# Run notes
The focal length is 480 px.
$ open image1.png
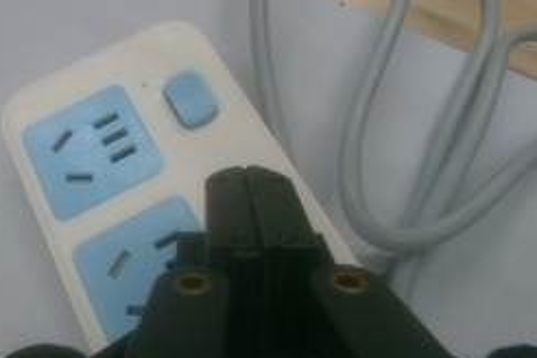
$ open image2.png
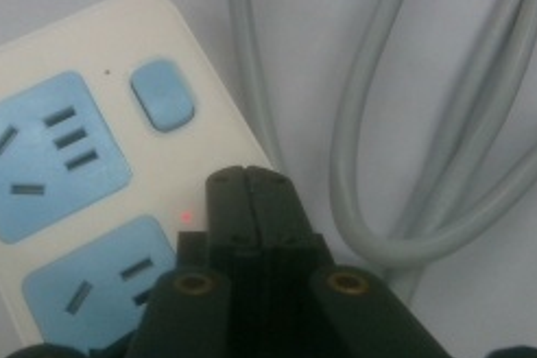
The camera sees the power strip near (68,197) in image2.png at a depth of 4.5 inches.
